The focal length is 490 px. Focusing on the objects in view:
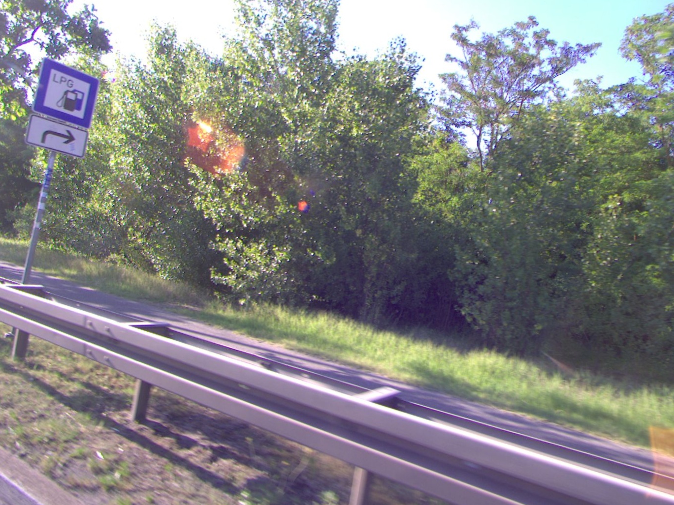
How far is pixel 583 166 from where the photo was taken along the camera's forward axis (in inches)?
359

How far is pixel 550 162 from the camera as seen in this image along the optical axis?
9043 millimetres

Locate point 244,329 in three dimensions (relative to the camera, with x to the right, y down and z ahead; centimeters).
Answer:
(-157, 126, 844)

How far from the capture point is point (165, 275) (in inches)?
517

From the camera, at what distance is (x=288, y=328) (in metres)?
8.74

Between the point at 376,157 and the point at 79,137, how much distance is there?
6.59 m

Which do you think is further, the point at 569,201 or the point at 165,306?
the point at 165,306

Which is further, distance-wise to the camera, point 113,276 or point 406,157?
point 113,276

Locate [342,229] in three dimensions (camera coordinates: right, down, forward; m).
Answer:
(0.15, -0.49, 11.08)

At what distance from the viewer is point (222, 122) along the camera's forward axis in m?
11.1

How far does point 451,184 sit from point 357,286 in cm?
932

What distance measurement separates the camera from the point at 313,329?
27.8ft

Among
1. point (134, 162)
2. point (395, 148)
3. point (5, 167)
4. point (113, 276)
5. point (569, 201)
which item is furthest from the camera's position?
point (5, 167)

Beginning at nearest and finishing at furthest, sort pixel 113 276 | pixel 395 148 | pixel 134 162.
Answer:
pixel 395 148 < pixel 113 276 < pixel 134 162

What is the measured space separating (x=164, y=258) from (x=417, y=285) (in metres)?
6.87

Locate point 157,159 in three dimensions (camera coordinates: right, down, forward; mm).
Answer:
(-5353, -2680, 15094)

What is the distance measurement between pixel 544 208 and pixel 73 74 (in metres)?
8.48

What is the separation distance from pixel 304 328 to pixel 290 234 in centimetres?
352

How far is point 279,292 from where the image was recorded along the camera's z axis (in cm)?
1028

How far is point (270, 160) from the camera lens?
10520 mm

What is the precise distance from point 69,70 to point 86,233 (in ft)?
47.2

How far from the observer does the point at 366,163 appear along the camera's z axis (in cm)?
1023

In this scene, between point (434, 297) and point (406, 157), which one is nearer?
point (406, 157)
